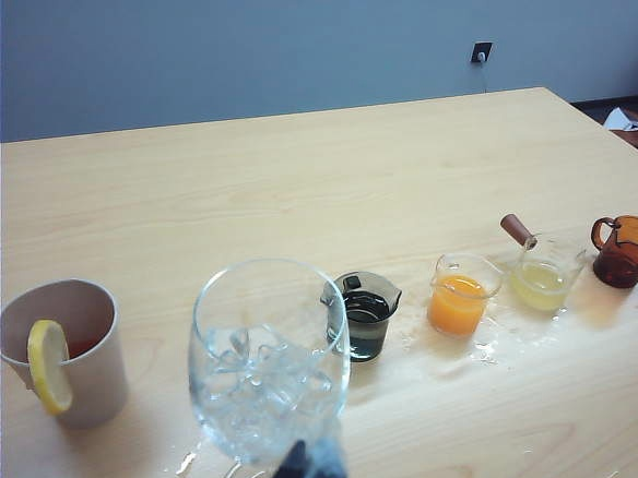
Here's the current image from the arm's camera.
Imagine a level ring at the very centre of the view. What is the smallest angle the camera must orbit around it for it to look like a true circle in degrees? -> 50
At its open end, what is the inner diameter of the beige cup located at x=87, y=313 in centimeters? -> 7.0
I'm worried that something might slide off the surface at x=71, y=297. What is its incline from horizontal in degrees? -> 75
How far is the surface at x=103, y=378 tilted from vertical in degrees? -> 7
